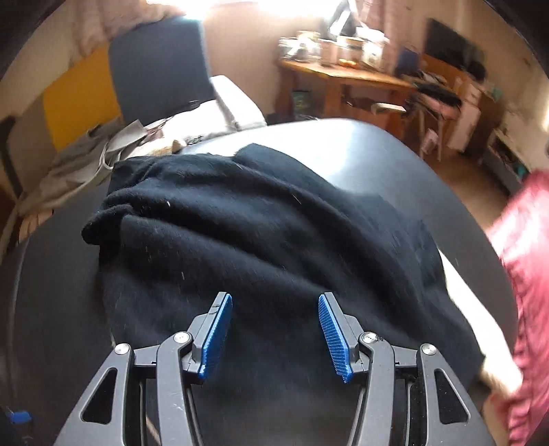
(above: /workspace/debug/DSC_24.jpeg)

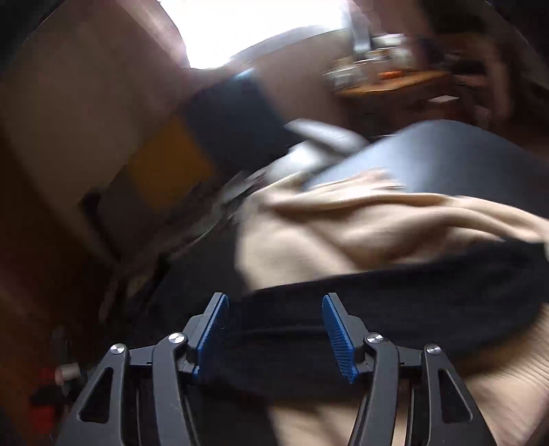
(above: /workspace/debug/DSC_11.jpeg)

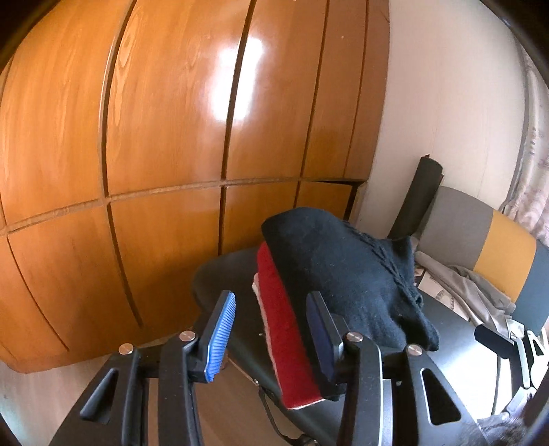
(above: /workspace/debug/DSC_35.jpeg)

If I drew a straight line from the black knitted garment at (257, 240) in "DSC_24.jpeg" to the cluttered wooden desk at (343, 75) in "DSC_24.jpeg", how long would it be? 78.0cm
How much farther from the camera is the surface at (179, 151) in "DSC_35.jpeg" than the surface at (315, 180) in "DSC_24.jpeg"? 37.9cm
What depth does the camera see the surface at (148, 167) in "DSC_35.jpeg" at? 51.1cm
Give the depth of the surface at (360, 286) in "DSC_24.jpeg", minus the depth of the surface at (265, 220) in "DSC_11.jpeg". -20.8cm
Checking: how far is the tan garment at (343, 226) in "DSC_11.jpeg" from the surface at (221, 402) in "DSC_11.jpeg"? 25.5cm
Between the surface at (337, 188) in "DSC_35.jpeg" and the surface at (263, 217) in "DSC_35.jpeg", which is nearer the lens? The surface at (263, 217) in "DSC_35.jpeg"
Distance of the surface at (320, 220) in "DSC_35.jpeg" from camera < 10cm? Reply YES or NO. NO
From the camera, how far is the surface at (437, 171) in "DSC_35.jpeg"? 90.7cm
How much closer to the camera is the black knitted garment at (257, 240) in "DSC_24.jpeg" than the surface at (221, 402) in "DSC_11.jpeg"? 4.4cm
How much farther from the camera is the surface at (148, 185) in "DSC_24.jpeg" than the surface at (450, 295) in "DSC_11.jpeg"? 4.9cm
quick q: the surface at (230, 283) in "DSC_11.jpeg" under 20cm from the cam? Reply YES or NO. NO
